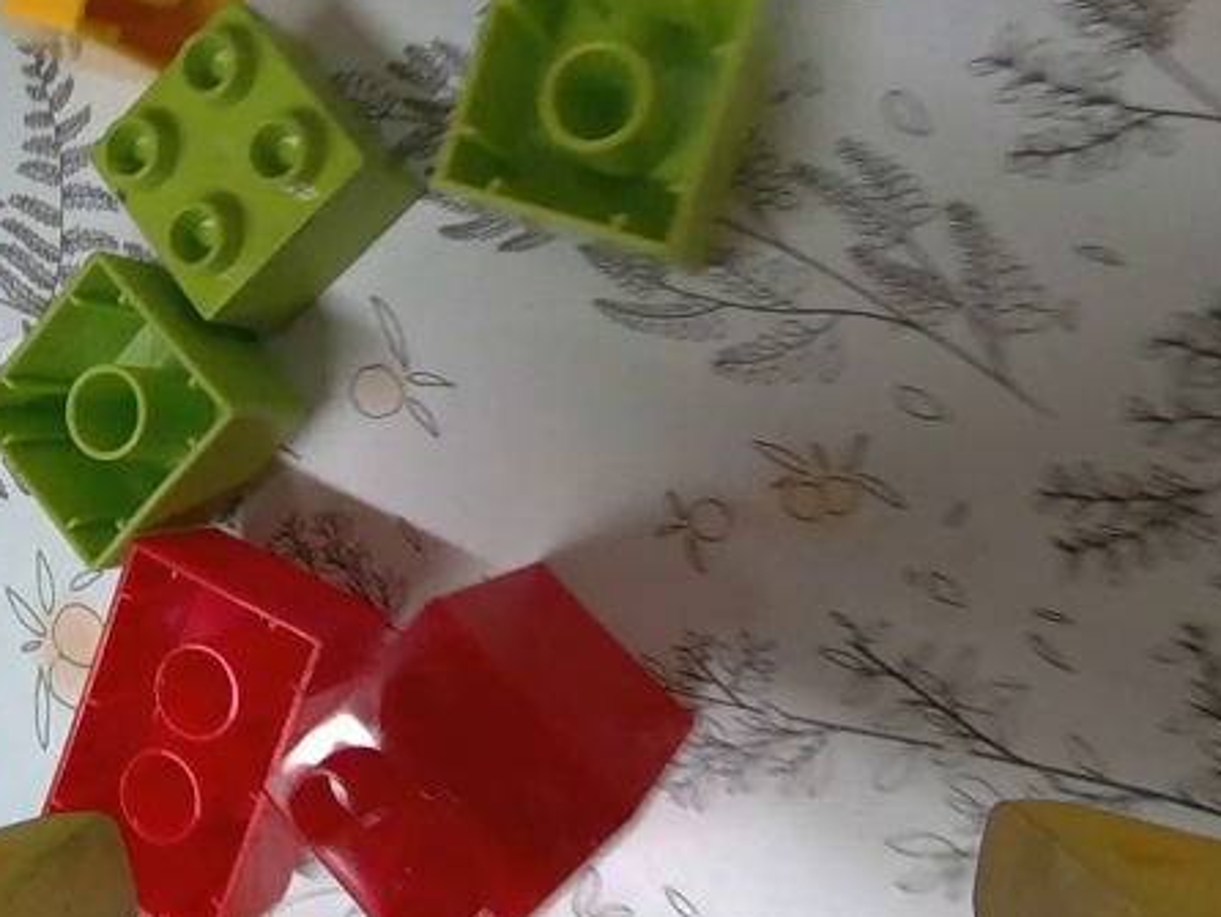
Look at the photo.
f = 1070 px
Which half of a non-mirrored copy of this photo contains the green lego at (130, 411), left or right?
left

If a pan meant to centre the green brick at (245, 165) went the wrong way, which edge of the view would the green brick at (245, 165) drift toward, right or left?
left

